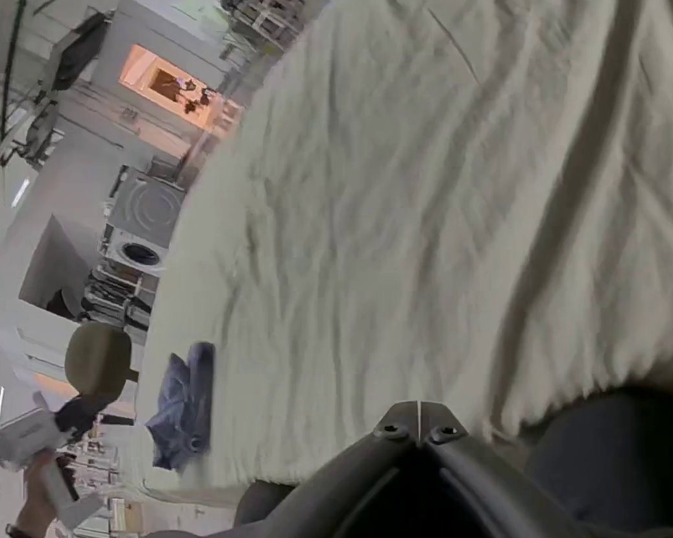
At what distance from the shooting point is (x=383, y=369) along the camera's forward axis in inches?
10.36

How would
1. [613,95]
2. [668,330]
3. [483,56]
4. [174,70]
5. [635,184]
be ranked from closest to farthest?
[668,330] → [635,184] → [613,95] → [483,56] → [174,70]

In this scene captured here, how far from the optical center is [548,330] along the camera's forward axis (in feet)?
0.56

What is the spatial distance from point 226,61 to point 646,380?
25.317 ft

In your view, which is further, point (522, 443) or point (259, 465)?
point (259, 465)

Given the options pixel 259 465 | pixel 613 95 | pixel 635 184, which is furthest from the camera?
pixel 259 465

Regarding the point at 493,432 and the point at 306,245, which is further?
the point at 306,245

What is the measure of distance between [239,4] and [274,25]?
4.928ft

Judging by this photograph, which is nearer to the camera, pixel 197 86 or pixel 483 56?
pixel 483 56

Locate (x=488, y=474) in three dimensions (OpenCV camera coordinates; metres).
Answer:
(0.031, 0.046, 0.068)

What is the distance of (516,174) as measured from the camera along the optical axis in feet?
0.72

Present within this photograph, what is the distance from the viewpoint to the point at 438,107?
313 mm

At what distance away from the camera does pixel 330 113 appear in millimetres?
513

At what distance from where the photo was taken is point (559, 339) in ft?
0.54

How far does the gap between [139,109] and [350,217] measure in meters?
8.46

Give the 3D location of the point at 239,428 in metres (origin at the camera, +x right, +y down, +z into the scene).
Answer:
(-0.126, 0.192, 0.422)

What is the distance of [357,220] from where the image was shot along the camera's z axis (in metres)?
0.35

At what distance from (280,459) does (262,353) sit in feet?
0.42

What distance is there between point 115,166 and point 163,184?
5505 mm

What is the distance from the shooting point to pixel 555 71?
21.4 centimetres

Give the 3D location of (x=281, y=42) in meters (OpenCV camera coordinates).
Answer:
(-0.850, -2.889, 4.204)

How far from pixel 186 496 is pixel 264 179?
24.63 inches

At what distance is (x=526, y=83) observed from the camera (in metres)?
0.24
